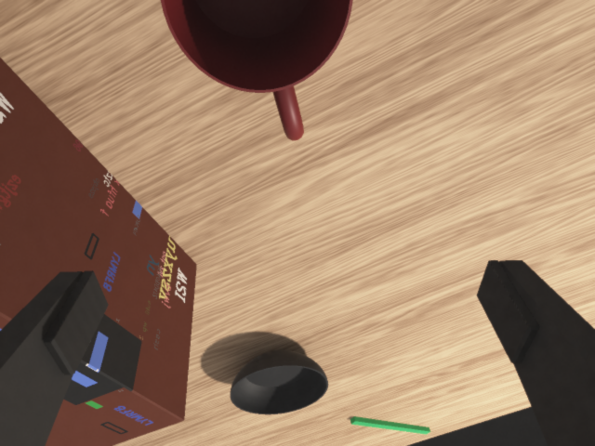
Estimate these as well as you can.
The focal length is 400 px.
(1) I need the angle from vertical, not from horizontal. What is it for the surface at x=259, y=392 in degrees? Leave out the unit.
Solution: 42
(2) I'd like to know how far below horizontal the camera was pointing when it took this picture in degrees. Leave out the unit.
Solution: 49
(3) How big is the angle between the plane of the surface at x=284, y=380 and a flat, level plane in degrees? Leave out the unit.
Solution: 1
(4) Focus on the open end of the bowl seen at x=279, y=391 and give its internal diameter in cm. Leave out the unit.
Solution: 10
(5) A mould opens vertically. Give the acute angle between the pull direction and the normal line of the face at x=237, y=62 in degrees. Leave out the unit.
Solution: 88
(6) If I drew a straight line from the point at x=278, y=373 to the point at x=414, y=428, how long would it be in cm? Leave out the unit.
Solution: 30
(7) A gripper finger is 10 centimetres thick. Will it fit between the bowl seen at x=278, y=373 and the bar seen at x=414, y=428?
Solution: yes
